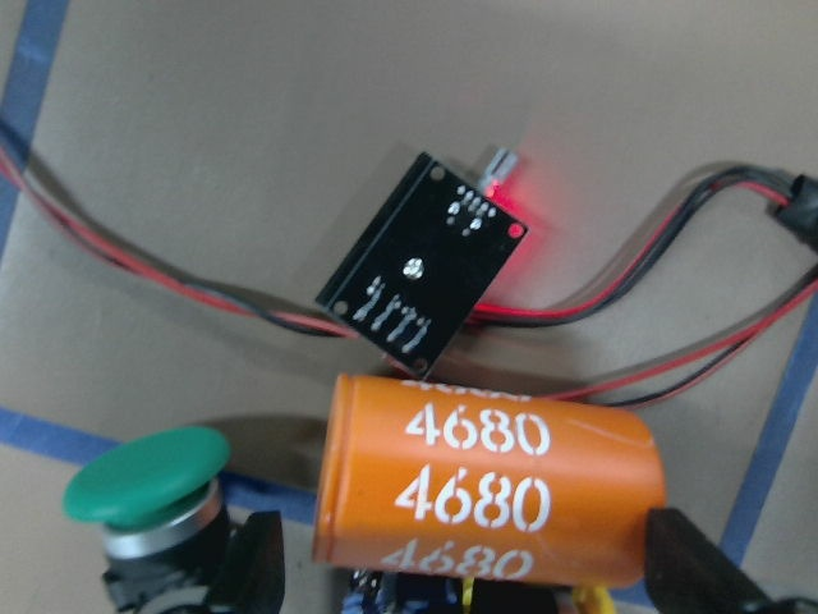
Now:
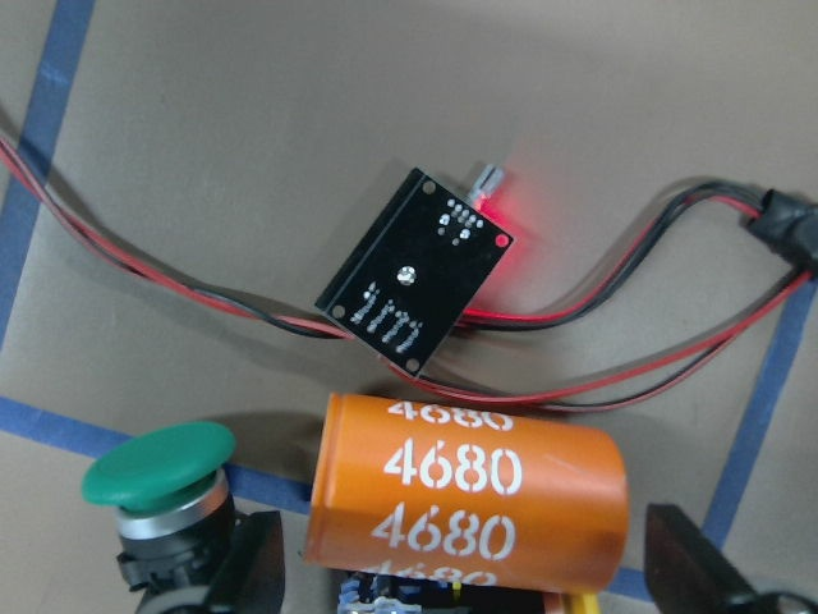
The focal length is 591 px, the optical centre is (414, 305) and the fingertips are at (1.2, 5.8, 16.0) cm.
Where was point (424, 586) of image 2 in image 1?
[433, 600]
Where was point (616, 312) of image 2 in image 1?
[636, 307]
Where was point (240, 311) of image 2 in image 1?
[235, 307]
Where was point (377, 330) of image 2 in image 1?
[383, 328]
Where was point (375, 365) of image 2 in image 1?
[379, 365]
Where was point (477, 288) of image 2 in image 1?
[489, 282]
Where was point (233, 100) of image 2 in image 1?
[226, 80]
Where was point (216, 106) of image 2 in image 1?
[208, 87]
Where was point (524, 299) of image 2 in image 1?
[538, 294]
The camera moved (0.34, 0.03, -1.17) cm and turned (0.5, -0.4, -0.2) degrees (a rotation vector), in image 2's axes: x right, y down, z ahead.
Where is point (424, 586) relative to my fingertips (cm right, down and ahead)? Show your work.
Match in image 1: (433, 600)
Lens distortion: small
Without the rotation = (433, 600) rotated by (-0.5, 0.4, 0.2) degrees = (436, 607)
Shift in y = 607 − 586 = 21 px
Pixels from centre = 607 − 305 = 302 px
Depth = (focal length × move down − pixels from centre × move ahead) / shift = (591 × 0.03 − 302 × (-1.17)) / 21 = (17.73 − (-353.34)) / 21 = 371.07 / 21 = 17.7 cm
Right of the camera = (x − centre x) × depth / focal length = (424 − 414) × 17.7 / 591 = 0.3 cm
Down from the camera = (y − centre y) × depth / focal length = (586 − 305) × 17.7 / 591 = 8.4 cm
Offset = (right, down, depth) − fingertips = (0.3, 8.4, 17.7) − (1.2, 5.8, 16.0) = (-0.9, 2.6, 1.7) cm
If I closed now, would that point be between the fingertips? no
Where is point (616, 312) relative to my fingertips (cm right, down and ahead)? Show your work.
Match in image 1: (636, 307)
Lens distortion: small
Without the rotation = (636, 307) rotated by (-0.5, 0.4, 0.2) degrees = (641, 313)
Shift in x = 641 − 616 = 25 px
Pixels from centre = 641 − 414 = 227 px
Depth = (focal length × move right − pixels from centre × move ahead) / shift = (591 × 0.34 − 227 × (-1.17)) / 25 = (200.94 − (-265.59)) / 25 = 466.53 / 25 = 18.7 cm
Right of the camera = (x − centre x) × depth / focal length = (616 − 414) × 18.7 / 591 = 6.4 cm
Down from the camera = (y − centre y) × depth / focal length = (312 − 305) × 18.7 / 591 = 0.2 cm
Offset = (right, down, depth) − fingertips = (6.4, 0.2, 18.7) − (1.2, 5.8, 16.0) = (5.2, -5.6, 2.7) cm
If I closed now, would that point be between the fingertips? no
